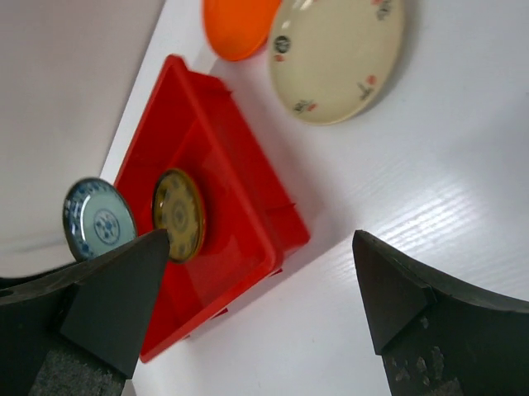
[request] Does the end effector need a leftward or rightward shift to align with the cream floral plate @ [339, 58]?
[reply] Looks like right.
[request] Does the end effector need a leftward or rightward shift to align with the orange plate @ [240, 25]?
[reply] Looks like left.
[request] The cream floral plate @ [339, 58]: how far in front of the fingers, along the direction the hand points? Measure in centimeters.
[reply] 22.2 centimeters along the approach axis.
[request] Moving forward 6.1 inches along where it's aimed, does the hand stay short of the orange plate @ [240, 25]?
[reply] yes
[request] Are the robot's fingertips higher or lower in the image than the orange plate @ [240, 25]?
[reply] The robot's fingertips are lower in the image.
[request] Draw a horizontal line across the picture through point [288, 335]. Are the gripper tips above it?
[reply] Yes.
